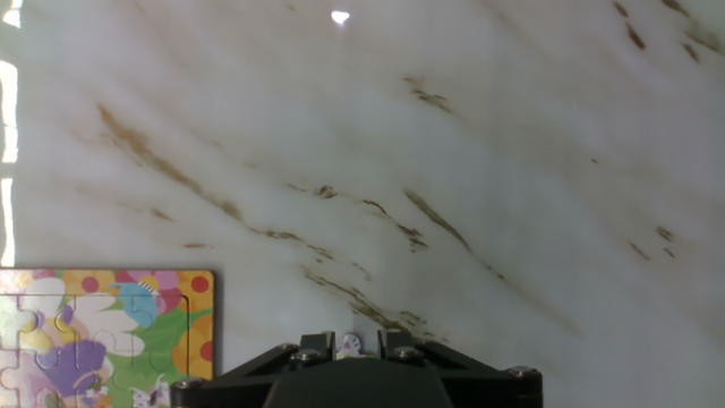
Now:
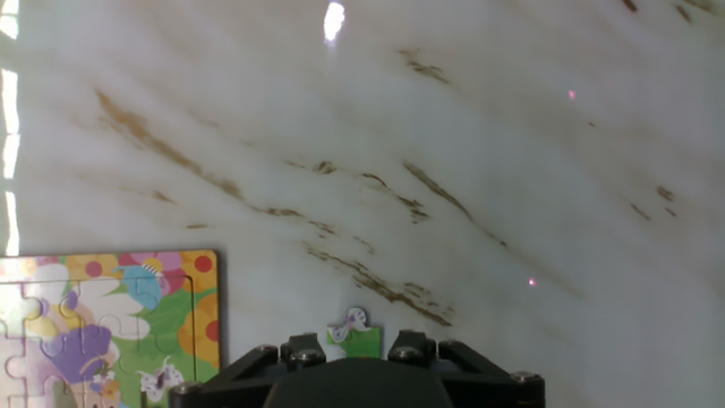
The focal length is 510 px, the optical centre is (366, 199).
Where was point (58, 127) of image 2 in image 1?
[58, 140]
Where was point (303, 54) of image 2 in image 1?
[308, 77]
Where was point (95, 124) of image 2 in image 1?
[96, 138]
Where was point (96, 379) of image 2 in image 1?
[89, 393]
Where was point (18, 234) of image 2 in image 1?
[14, 244]
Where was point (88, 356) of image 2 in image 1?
[82, 371]
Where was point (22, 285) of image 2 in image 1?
[17, 297]
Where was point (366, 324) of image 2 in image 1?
[360, 351]
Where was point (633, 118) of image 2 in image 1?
[637, 156]
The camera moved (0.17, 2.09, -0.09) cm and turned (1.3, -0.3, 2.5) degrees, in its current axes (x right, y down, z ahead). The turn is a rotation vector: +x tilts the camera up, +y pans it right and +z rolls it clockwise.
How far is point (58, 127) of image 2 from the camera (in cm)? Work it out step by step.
In image 1: (58, 140)
Lens distortion: small
Without the rotation = (58, 140) rotated by (-1.3, 0.3, -2.5) degrees = (60, 165)
Disparity in y = 165 - 127 = 38 px
Pixels from centre = 165 - 199 = -34 px
Depth = (focal length * move down - pixels from centre * move ahead) / disparity = (510 * 2.09 - (-34) * (-0.09)) / 38 = (1065.9 - 3.06) / 38 = 1062.84 / 38 = 28.0 cm
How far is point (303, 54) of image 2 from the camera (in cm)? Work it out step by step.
In image 1: (308, 77)
Lens distortion: small
Without the rotation = (308, 77) rotated by (-1.3, 0.3, -2.5) degrees = (306, 92)
Disparity in y = 92 - 54 = 38 px
Pixels from centre = 92 - 199 = -107 px
Depth = (focal length * move down - pixels from centre * move ahead) / disparity = (510 * 2.09 - (-107) * (-0.09)) / 38 = (1065.9 - 9.63) / 38 = 1056.27 / 38 = 27.8 cm
